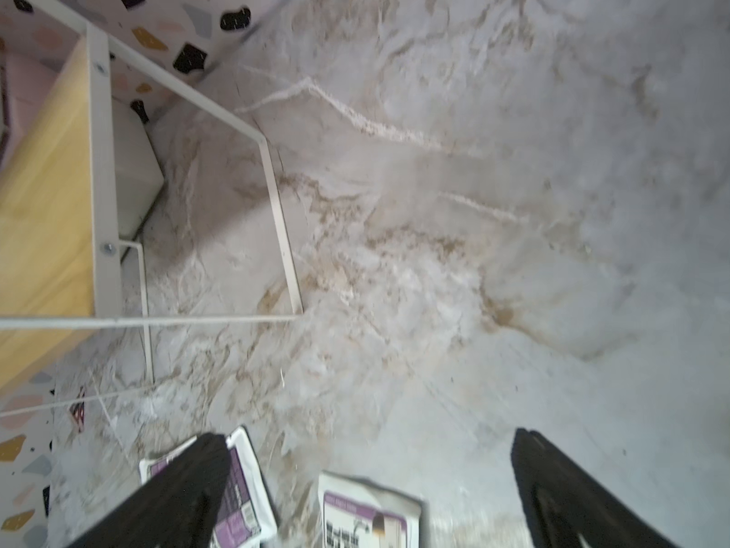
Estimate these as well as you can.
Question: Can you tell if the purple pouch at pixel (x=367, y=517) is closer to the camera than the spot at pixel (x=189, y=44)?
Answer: Yes

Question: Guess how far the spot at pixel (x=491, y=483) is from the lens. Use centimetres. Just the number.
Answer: 20.4

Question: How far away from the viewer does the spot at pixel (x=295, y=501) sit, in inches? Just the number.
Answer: 11.3

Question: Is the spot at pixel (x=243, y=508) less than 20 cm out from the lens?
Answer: No

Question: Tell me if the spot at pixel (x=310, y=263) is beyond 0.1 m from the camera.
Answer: Yes

